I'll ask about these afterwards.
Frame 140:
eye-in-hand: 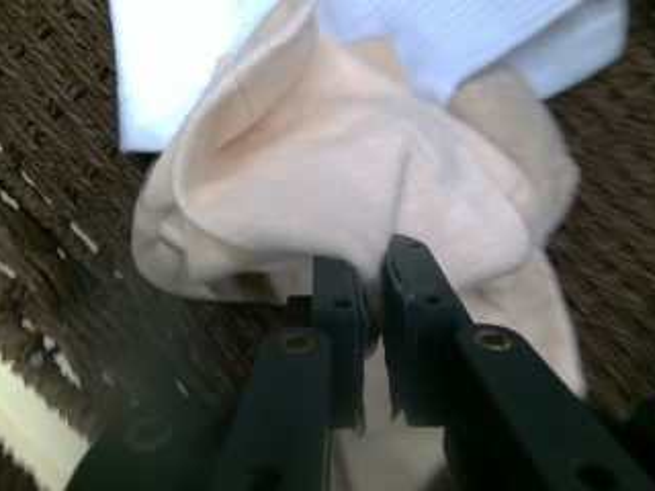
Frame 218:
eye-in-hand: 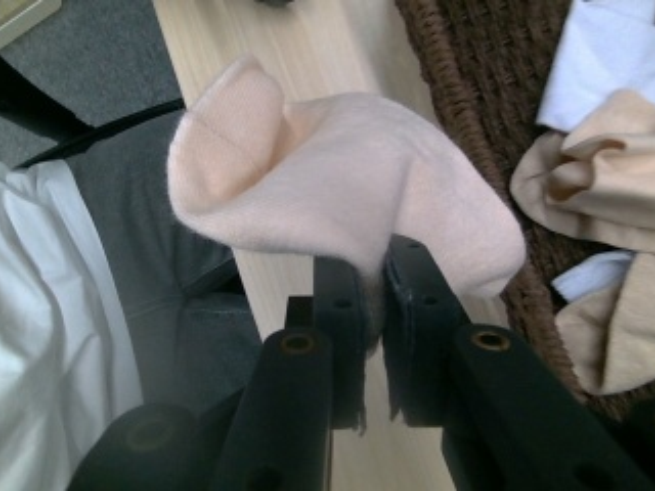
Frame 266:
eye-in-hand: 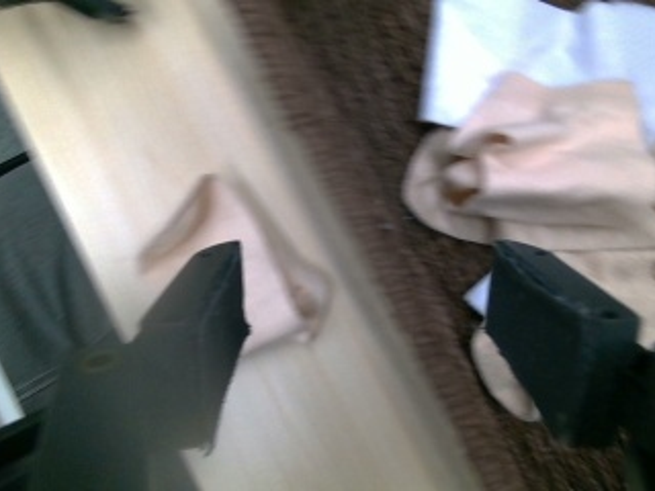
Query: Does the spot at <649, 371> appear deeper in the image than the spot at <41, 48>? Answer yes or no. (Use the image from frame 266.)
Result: no
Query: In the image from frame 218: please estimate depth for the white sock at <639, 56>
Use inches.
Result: 10.5 inches
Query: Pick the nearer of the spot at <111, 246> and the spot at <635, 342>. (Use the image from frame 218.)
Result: the spot at <635, 342>
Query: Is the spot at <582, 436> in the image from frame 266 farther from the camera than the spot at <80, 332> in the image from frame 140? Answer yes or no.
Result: no
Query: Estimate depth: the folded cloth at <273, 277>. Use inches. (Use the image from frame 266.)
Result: 10.8 inches
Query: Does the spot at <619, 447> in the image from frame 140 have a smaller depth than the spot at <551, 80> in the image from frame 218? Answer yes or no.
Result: yes
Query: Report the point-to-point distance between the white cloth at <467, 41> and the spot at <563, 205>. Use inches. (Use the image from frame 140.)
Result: 2.5 inches
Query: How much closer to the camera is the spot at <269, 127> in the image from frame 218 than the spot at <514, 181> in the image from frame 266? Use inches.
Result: 2.3 inches
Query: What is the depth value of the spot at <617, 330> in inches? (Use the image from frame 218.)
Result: 9.6 inches
